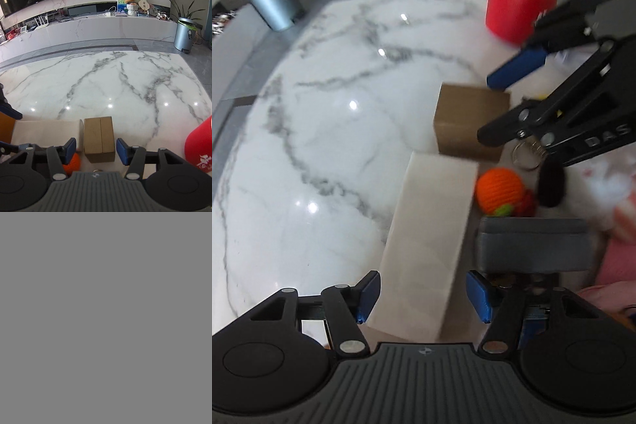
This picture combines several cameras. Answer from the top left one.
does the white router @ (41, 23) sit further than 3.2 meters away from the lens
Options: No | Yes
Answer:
No
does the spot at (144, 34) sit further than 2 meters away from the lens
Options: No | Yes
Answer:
No
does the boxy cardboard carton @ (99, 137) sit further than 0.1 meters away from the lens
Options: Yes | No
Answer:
Yes
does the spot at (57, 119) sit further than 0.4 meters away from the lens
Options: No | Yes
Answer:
No
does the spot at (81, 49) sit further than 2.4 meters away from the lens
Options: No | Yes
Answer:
No
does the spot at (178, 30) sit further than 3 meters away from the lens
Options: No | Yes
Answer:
No
